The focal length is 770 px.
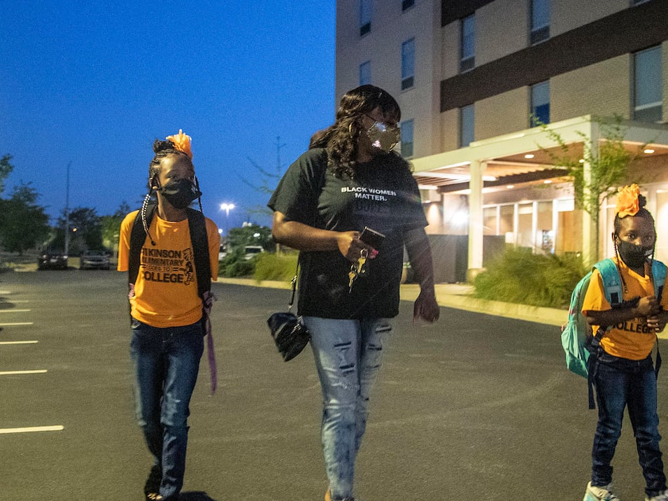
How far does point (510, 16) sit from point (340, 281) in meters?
24.5

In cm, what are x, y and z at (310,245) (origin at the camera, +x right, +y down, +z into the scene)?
(-11, -2, 348)

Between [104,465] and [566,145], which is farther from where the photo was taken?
[566,145]

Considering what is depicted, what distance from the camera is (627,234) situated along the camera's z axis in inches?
153

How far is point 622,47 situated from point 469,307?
992 centimetres

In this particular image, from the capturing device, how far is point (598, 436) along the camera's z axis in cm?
395

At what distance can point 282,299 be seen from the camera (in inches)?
749

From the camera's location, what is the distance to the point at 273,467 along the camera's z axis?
4.74m

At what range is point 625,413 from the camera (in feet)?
21.5

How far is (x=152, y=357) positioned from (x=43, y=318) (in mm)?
10736

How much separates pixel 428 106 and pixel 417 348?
68.9 ft

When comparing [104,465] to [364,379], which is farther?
[104,465]

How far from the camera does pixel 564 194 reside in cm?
2358

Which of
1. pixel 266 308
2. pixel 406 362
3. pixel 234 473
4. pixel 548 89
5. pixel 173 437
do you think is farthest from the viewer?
pixel 548 89

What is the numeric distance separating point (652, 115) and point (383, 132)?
63.0 feet

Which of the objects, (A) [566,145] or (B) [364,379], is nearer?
(B) [364,379]

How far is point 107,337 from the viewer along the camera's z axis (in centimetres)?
1095

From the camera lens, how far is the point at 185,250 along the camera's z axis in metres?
3.86

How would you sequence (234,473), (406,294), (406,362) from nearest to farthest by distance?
(234,473)
(406,362)
(406,294)

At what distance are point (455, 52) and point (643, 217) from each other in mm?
26236

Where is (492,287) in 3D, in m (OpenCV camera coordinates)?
(3.26, 0.76, 16.03)

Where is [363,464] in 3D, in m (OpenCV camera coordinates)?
(0.18, 1.31, 4.79)

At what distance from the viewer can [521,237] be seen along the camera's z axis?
25850 millimetres
